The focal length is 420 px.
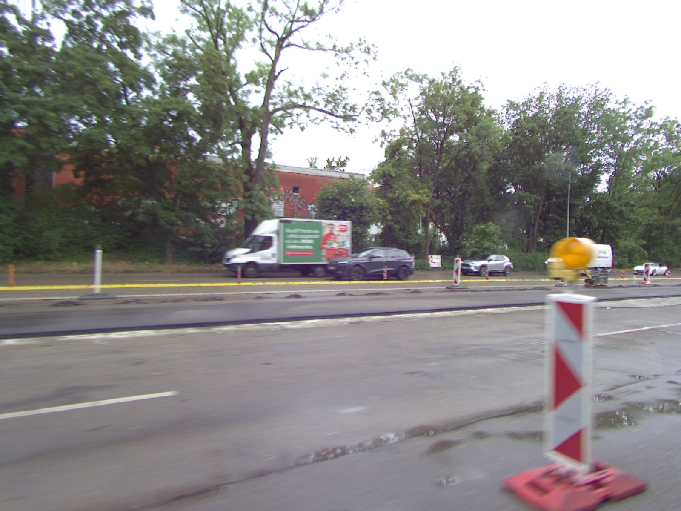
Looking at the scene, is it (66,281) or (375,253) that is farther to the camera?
(375,253)

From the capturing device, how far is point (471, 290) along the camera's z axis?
15.6 meters

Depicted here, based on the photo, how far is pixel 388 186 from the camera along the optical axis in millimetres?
31004

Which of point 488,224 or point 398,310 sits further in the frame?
point 488,224

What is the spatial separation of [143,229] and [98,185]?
122 inches

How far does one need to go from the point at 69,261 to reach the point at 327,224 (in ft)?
40.5

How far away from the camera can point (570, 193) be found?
3981 cm

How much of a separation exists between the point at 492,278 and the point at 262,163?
48.3 ft

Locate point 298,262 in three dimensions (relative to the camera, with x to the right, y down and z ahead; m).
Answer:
(-2.15, 0.35, 21.64)

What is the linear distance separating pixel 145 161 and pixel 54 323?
625 inches

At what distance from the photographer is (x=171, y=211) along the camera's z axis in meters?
21.1

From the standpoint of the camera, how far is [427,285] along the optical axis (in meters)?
17.2

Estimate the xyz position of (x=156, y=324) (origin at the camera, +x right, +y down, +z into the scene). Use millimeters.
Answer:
(-3479, 1257, 7963)

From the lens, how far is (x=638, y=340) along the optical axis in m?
7.76

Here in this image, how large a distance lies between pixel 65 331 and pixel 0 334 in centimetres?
89

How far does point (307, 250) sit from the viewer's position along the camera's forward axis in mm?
21915

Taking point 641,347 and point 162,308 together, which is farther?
point 162,308

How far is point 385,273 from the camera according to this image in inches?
798

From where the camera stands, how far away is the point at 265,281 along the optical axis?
1702 cm

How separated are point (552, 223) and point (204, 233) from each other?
109ft

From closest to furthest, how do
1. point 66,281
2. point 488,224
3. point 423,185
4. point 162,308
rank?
1. point 162,308
2. point 66,281
3. point 423,185
4. point 488,224

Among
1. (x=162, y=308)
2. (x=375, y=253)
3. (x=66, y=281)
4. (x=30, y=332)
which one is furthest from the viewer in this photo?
(x=375, y=253)

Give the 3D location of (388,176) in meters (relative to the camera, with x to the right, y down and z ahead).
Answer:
(3.45, -5.35, 29.78)
